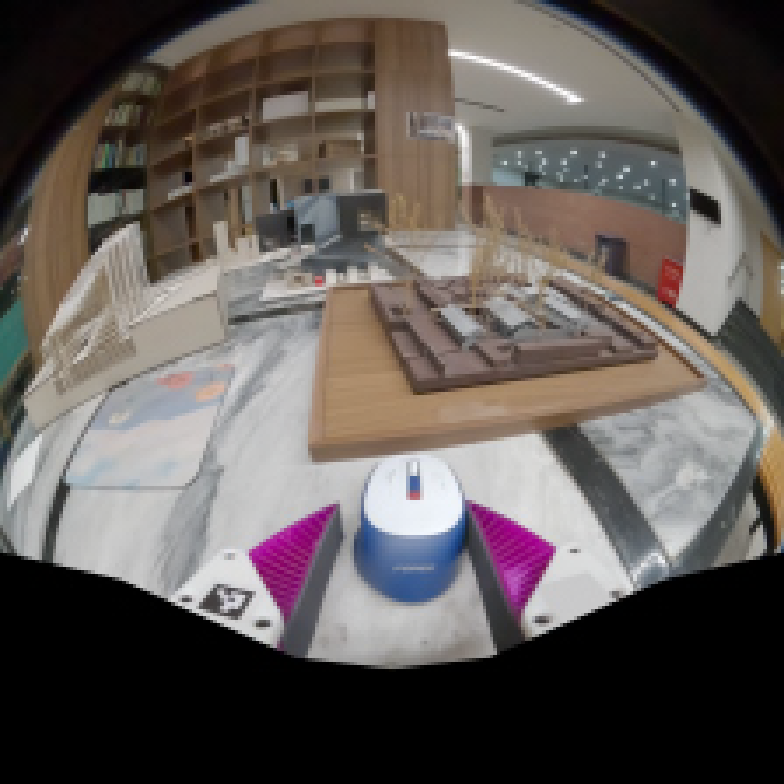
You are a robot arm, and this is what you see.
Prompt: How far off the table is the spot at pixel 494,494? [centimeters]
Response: It's 0.0 centimetres up.

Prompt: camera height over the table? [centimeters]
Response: It's 18.9 centimetres up.

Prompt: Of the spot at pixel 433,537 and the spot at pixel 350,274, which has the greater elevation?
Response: The spot at pixel 433,537 is higher.

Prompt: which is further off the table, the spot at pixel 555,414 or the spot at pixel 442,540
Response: It's the spot at pixel 442,540.

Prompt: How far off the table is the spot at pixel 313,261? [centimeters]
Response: It's 6.3 centimetres up.

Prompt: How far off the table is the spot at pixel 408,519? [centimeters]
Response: Its height is 6.0 centimetres.

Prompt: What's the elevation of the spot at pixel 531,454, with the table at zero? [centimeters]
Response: Its height is 0.0 centimetres.

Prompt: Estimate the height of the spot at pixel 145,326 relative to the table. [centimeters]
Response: Its height is 7.4 centimetres.

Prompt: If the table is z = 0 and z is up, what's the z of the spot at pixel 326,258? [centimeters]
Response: Its height is 6.6 centimetres.

